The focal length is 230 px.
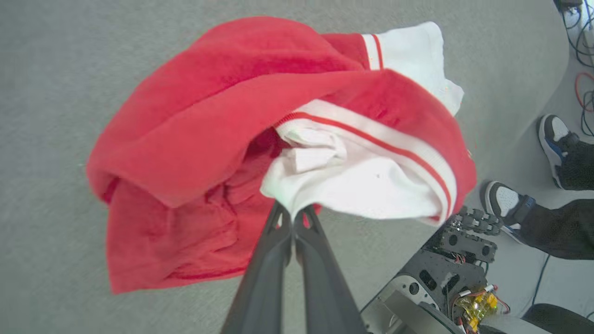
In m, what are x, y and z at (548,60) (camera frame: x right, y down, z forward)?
(0.391, -0.155, 0.329)

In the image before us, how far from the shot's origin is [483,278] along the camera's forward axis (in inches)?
23.45

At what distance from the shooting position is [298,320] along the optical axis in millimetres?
234

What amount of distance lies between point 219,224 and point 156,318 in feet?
0.363

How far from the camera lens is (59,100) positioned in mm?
185

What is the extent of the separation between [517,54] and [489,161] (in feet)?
0.527

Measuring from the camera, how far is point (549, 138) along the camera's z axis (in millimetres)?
843

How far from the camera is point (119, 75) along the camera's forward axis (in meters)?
0.194

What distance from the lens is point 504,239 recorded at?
785 millimetres

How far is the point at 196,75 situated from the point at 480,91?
0.334 m

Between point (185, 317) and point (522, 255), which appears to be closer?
point (185, 317)

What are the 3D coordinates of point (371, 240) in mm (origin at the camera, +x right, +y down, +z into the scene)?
(83, 90, 252)

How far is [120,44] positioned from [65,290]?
0.717ft

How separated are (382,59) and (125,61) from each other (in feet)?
0.757

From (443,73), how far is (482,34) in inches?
4.81

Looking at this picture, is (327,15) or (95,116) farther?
(327,15)

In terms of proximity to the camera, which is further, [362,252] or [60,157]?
[362,252]

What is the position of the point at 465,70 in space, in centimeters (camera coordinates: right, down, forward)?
(21.2, -11.2, 27.9)

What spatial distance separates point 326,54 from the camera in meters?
0.163

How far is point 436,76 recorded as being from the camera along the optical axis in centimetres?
23.2

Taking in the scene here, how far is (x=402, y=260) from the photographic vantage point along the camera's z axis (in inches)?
10.78
